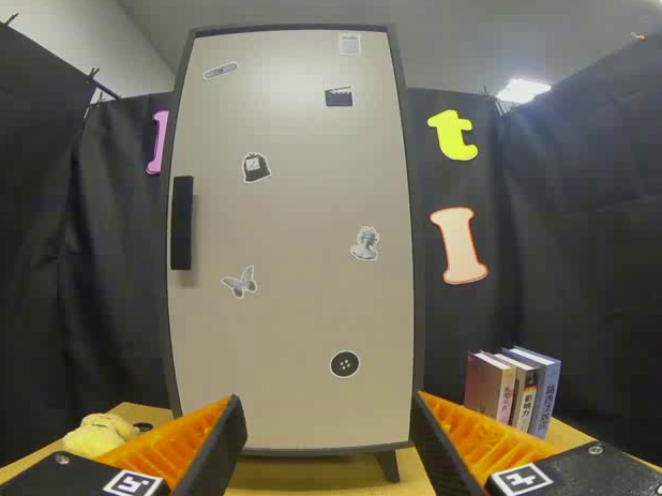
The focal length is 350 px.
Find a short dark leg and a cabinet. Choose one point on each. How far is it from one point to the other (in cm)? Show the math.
Short dark leg: at (390, 465), depth: about 54.6 cm
Cabinet: at (292, 238), depth: about 47.3 cm
Offset across the image: about 51.6 cm
Depth offset = 54.6 - 47.3 = 7.3 cm
Total distance = sqrt(offset across the image^2 + depth offset^2) = sqrt(51.6^2 + 7.3^2) = 52.1 cm
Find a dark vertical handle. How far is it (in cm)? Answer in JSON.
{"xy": [181, 222], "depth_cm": 44.8}
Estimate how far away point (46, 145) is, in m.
1.072
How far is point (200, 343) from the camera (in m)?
0.445
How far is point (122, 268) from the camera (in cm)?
120.1
